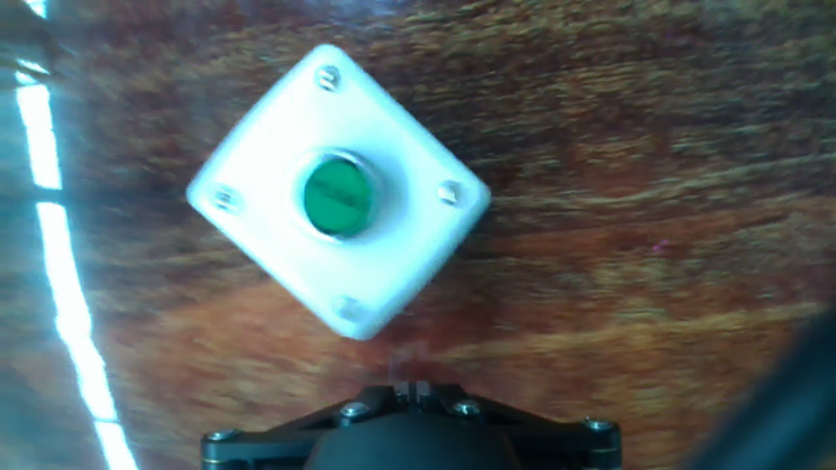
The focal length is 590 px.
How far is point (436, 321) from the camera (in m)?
0.273
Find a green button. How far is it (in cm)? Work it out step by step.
Location: (337, 196)
Edge pixels: (338, 159), (338, 236)
Size in pixels = 236 - 159 = 77 px
Physical size: about 2.4 cm
Depth = focal length * physical size / size in pixels = 590 * 2.4 / 77 = 18.4 cm
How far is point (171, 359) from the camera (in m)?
0.274
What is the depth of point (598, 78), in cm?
26.3
